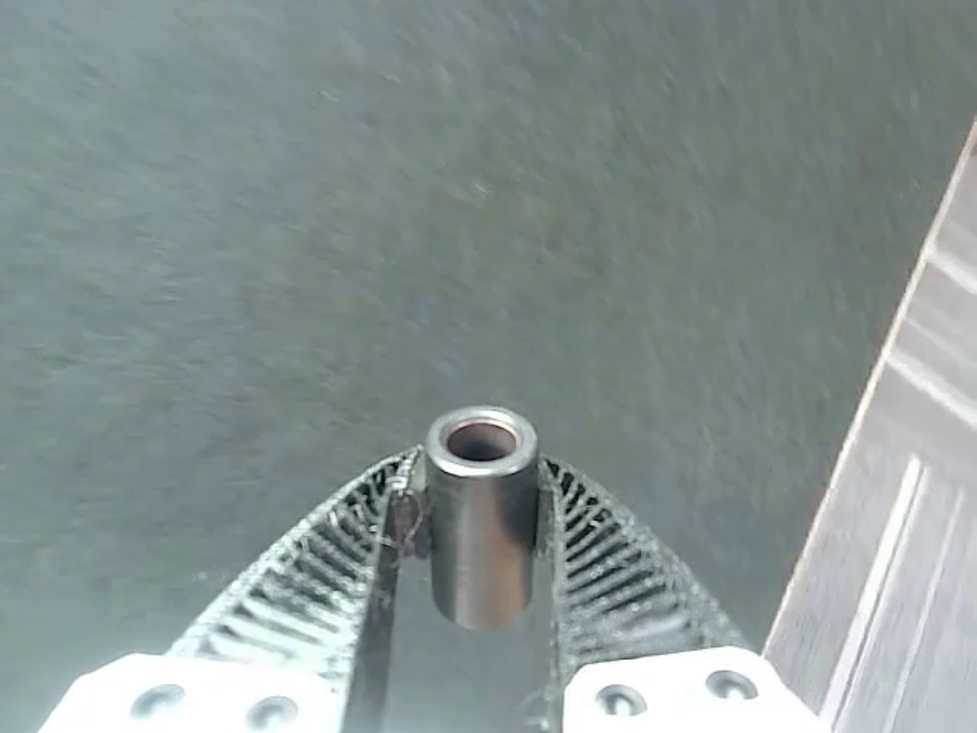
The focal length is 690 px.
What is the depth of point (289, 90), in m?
0.202
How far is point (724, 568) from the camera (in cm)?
19.6
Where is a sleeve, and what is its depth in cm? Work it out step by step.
Location: (484, 527)
Edge pixels: (426, 517), (538, 517)
Apparent size = 538 − 426 = 112 px
Actual size ≈ 1.9 cm
Distance = focal length × actual size / apparent size = 690 × 1.9 / 112 = 11.7 cm
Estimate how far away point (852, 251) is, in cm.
23.9
